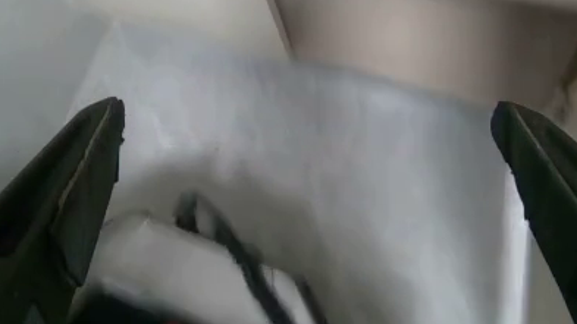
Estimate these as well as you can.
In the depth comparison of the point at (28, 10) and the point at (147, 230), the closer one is the point at (147, 230).
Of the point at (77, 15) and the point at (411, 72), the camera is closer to the point at (411, 72).
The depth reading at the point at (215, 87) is 91.1 cm.
